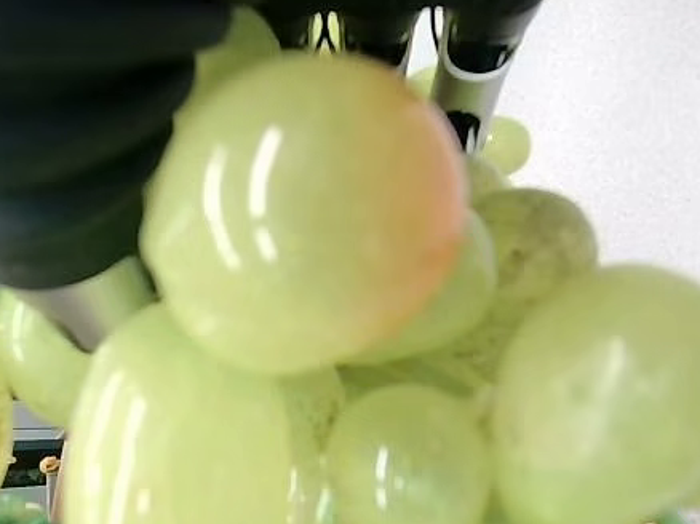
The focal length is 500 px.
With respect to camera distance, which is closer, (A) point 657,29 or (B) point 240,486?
(B) point 240,486

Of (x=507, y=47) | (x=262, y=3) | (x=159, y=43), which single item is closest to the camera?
(x=159, y=43)

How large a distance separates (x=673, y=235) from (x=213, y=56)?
0.83m

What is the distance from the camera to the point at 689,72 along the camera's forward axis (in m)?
0.76

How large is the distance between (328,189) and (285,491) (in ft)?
0.15

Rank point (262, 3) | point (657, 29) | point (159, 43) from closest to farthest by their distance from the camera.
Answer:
1. point (159, 43)
2. point (262, 3)
3. point (657, 29)

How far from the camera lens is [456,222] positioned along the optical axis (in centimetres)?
7.0

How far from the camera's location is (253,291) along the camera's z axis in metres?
0.06

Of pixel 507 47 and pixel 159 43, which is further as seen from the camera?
pixel 507 47

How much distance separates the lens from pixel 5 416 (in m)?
0.09

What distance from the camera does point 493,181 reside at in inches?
4.21

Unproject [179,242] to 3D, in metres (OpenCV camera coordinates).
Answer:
(-0.022, -0.003, 0.063)

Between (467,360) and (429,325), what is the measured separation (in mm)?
11

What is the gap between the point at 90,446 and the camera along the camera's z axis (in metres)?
0.07

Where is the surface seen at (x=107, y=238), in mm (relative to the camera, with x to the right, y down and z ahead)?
(-32, -3, 63)

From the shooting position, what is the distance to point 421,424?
2.88 inches

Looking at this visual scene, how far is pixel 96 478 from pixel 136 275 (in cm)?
2.8

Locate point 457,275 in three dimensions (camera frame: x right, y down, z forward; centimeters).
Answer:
(1.5, 0.2, 7.2)

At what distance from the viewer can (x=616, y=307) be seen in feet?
0.22

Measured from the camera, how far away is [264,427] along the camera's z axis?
7.2 centimetres

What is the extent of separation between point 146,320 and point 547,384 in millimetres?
56

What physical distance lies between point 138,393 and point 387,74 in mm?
55
